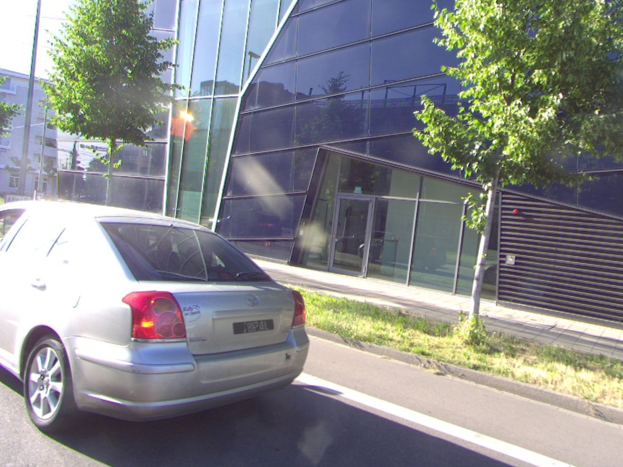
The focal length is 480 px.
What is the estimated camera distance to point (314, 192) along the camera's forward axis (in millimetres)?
14615

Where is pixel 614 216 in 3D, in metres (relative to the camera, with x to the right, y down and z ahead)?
(6.34, -0.36, 9.32)

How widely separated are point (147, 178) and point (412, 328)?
1467 cm

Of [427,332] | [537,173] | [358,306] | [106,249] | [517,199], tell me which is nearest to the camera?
[106,249]

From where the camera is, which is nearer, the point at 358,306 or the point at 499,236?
the point at 358,306

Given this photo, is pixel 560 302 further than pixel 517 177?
Yes

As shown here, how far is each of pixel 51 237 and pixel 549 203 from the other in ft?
31.7

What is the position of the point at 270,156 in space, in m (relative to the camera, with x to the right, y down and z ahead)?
(-1.26, -2.37, 15.52)

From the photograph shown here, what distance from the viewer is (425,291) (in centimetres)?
1217

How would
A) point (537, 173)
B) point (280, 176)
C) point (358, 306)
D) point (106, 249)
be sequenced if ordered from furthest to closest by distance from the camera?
point (280, 176) > point (358, 306) > point (537, 173) > point (106, 249)

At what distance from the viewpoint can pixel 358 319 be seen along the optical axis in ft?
26.2

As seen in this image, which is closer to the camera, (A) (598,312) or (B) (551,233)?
(A) (598,312)

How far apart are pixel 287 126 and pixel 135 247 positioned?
12.0 meters

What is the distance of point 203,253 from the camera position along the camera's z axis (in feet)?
13.0

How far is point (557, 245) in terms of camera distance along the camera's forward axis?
10057mm

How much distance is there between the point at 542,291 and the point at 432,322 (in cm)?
505

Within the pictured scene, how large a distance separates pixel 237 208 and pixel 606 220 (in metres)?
11.1

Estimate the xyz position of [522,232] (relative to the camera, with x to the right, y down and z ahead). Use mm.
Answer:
(4906, -39, 10590)

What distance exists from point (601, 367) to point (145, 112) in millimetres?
12187

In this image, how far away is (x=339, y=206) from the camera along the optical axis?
1424 cm

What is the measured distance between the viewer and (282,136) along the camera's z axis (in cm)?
1525

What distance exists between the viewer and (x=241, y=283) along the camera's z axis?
11.9 ft

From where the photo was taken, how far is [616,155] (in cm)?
621
